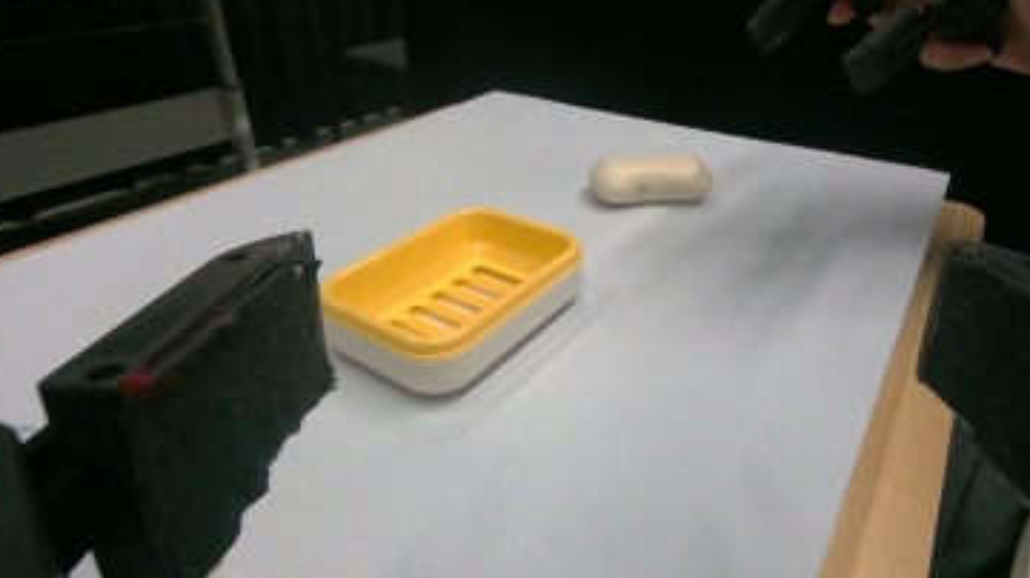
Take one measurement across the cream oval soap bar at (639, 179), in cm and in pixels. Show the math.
Actual span ≈ 9.4 cm
Endpoints: (590, 182), (710, 177)
Span in the image = sqrt((710 - 590)^2 + (182 - 177)^2) = 120 px
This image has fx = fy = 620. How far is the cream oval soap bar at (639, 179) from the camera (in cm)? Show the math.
Distance = focal length * actual span / span in the image = 620 * 9.4 / 120 = 48.6 cm
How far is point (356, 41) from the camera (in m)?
2.563
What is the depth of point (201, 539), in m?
0.068
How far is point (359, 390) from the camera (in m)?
0.299
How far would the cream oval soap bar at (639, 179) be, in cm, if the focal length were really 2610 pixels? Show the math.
Distance = focal length * actual span / span in the image = 2610 * 9.4 / 120 = 204.4 cm
